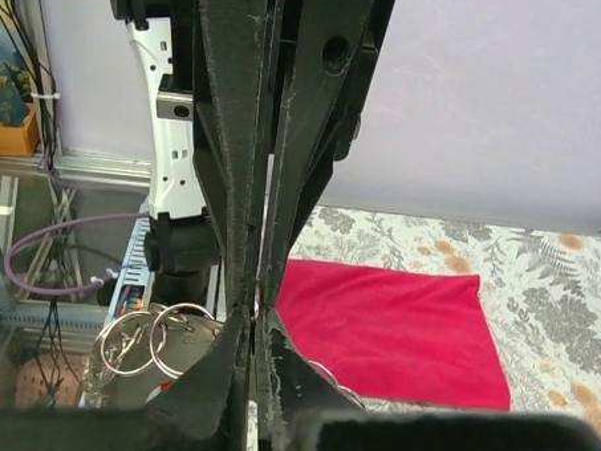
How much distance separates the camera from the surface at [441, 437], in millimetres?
33 millimetres
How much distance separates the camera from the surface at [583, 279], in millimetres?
834 millimetres
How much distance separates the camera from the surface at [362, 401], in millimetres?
578 millimetres
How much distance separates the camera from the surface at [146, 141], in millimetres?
859 millimetres
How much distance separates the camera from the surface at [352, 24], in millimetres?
146 millimetres
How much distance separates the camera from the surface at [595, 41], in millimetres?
793 millimetres
